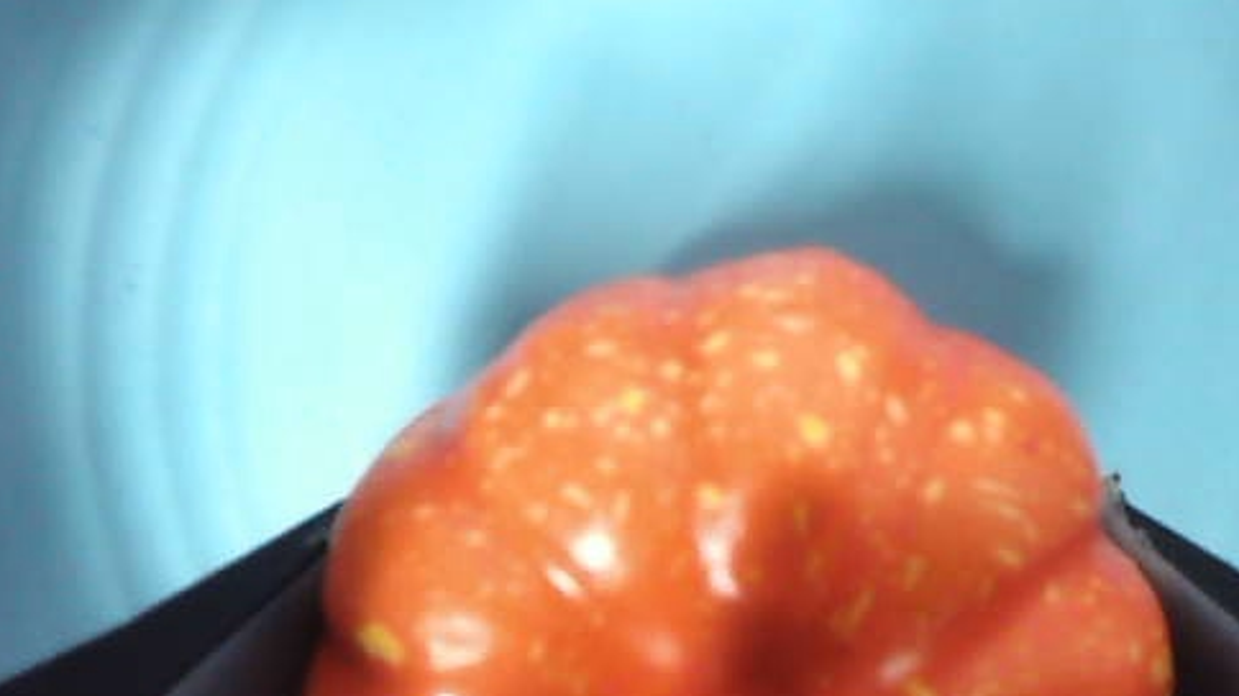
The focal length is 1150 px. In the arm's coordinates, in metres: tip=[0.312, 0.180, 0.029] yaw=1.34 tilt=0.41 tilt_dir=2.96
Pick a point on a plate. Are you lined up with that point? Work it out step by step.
Plate: at (395, 21)
Going straight down, the gripper lands at: (731, 524)
Offset right in the picture ≈ -0.044 m
Offset up in the picture ≈ 0.062 m
Picture right, in the arm's axes = (cos(yaw), sin(yaw)) = (cos(1.34), sin(1.34)) = (0.229, 0.973)
Picture up, in the arm's axes = (-sin(yaw), cos(yaw)) = (-0.973, 0.229)
Move = offset right × picture right + offset up × picture up = -0.044 × (0.229, 0.973) + 0.062 × (-0.973, 0.229) = (-0.070, -0.029) m
Target = tip + move = (0.312, 0.180) + (-0.070, -0.029) = (0.242, 0.151) m
Length of the move = √((-0.070)² + (-0.029)²) = 0.076 m
Lined up (within 0.02 m)? 0.076 ≥ 0.02, so no
